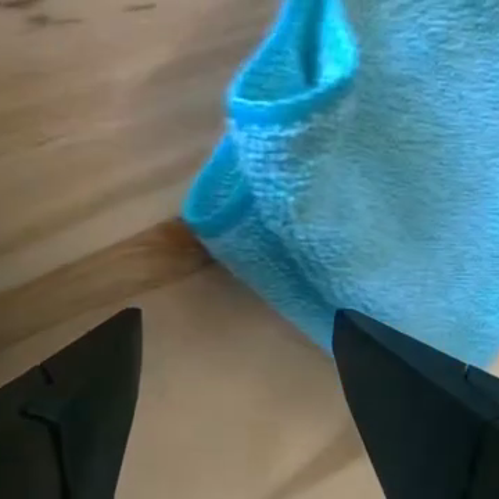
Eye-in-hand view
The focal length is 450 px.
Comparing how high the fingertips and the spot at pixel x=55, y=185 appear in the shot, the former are lower.
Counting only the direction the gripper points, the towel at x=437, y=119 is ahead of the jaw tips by 4.0 centimeters.
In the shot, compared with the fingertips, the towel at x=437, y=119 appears higher.
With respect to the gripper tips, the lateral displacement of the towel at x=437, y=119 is 5.8 centimeters to the right.
